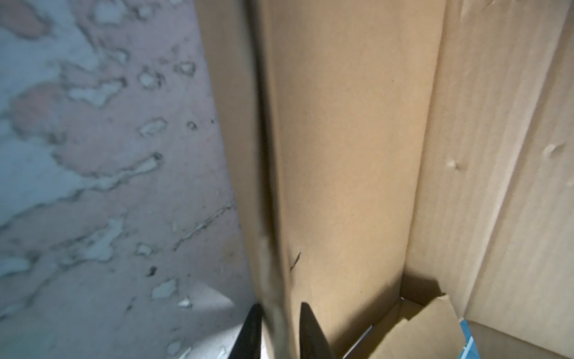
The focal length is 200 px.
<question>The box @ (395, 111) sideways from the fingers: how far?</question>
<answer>Around 7.1 cm to the right.</answer>
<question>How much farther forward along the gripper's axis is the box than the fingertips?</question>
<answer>6.5 cm more.</answer>
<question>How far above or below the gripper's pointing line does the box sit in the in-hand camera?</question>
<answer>Move 7.6 cm up.</answer>
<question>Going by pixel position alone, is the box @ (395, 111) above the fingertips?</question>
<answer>Yes.</answer>
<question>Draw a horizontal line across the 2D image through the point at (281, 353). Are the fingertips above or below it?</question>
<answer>In the 2D image, the fingertips are above the point at (281, 353).</answer>
